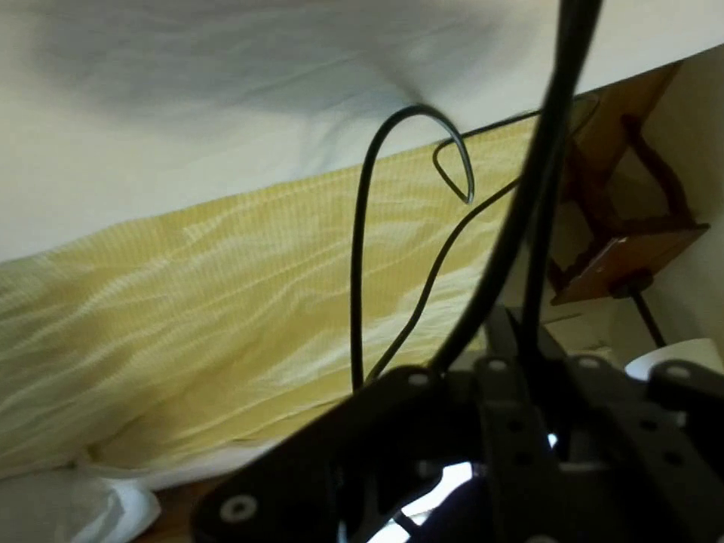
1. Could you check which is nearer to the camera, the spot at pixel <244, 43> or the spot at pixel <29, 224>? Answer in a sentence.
Checking the spot at pixel <244, 43> against the spot at pixel <29, 224>, the one with less depth is the spot at pixel <244, 43>.
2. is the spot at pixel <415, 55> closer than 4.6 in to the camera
No
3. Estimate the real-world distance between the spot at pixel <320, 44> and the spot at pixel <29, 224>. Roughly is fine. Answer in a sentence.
In the real scene, the spot at pixel <320, 44> and the spot at pixel <29, 224> are separated by 7 in, point to point.
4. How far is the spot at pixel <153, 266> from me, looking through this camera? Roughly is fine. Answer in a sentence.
The camera is separated from the spot at pixel <153, 266> by 25 in.
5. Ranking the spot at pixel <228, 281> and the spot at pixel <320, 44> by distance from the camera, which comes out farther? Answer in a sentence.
Of the two, the spot at pixel <228, 281> and the spot at pixel <320, 44>, the farther is the spot at pixel <228, 281>.
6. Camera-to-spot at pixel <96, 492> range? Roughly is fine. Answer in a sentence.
The photo places the spot at pixel <96, 492> at a depth of 44 in.
